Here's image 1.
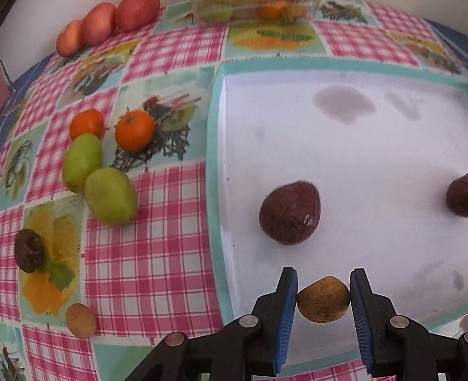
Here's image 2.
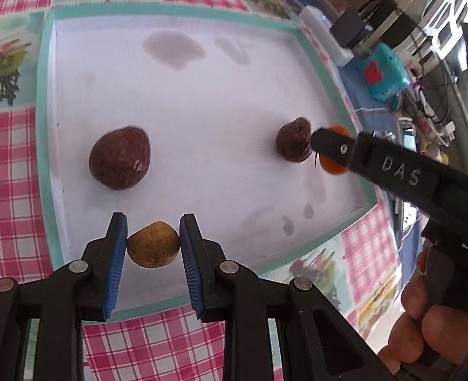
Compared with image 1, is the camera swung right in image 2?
yes
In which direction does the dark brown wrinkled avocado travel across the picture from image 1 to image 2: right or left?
left
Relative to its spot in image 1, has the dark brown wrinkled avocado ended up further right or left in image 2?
left
